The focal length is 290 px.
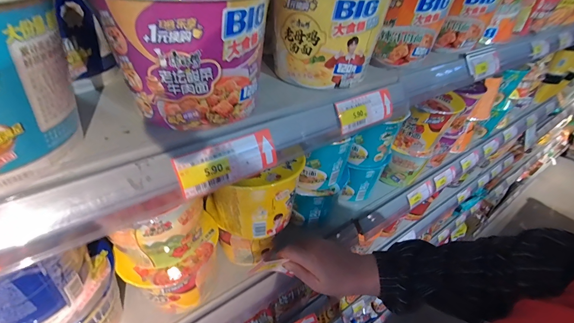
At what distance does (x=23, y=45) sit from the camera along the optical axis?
0.16 m

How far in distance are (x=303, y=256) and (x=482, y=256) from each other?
238 millimetres

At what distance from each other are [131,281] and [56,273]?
0.289ft

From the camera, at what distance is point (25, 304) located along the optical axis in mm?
262

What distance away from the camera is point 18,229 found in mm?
187

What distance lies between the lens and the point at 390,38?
402 millimetres

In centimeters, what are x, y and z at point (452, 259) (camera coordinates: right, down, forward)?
(22.6, 13.4, 40.0)

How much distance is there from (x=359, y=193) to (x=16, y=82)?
54.6 cm

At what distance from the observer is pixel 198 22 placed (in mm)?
202

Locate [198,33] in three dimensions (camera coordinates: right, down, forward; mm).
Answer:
(-62, -90, 206)

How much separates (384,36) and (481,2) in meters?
0.18

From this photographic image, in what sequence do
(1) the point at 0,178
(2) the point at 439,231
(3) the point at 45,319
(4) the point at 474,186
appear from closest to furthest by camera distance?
(1) the point at 0,178 < (3) the point at 45,319 < (4) the point at 474,186 < (2) the point at 439,231

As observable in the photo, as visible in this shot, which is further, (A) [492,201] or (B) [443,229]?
(A) [492,201]

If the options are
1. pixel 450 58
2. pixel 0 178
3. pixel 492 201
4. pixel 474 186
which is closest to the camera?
pixel 0 178

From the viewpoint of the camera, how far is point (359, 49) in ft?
1.06

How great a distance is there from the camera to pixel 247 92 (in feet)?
0.88

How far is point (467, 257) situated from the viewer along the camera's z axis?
396 mm

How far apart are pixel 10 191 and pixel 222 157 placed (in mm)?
141

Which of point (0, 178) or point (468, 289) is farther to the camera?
point (468, 289)

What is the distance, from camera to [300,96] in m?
0.34

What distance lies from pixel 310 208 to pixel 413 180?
0.30 metres

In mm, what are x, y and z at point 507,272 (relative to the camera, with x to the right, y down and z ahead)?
(267, 134, 355)

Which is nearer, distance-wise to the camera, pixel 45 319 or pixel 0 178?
pixel 0 178
